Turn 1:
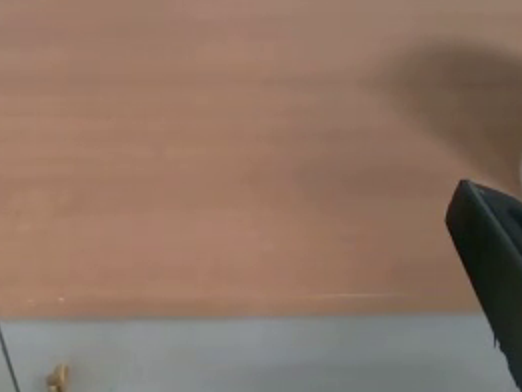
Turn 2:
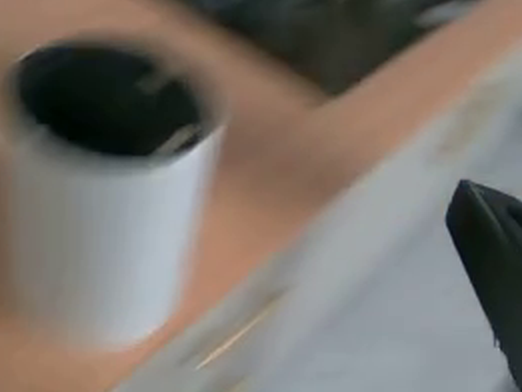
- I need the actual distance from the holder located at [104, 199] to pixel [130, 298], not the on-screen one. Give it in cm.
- 11.4 centimeters
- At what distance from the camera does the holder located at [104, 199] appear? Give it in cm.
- 39.6 centimeters
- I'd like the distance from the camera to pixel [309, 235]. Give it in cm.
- 72.7 centimeters
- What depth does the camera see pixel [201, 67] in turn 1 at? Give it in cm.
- 63.1 centimeters
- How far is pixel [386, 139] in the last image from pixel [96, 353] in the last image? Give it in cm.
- 48.7 centimeters
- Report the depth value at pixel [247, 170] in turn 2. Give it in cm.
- 73.9 centimeters
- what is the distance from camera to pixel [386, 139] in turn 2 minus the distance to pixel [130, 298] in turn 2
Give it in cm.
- 37.4 centimeters
